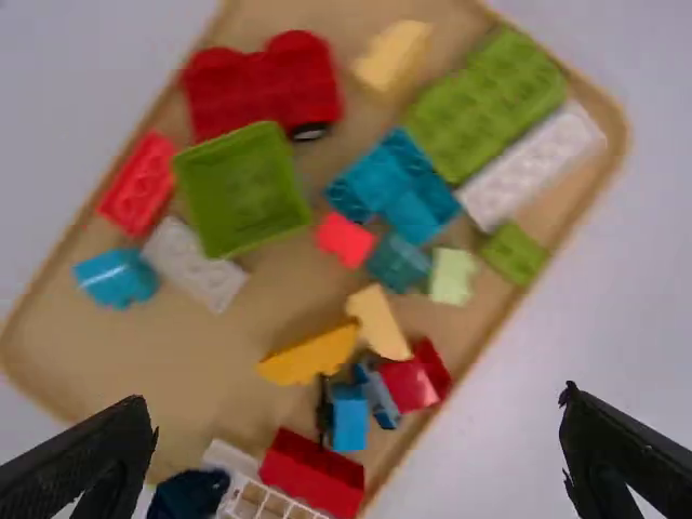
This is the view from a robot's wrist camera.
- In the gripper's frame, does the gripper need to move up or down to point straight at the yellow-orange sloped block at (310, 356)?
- down
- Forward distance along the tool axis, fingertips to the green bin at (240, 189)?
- about 6.5 inches
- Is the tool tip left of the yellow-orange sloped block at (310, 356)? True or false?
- false
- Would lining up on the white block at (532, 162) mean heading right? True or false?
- true
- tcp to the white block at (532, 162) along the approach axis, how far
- about 7.5 inches
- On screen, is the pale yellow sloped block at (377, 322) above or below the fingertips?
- above
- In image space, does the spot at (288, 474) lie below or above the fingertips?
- below
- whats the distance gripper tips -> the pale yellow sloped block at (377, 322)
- about 6.0 inches
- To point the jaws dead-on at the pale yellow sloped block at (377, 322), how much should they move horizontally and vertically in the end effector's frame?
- 0.5 inches right, 2.6 inches down
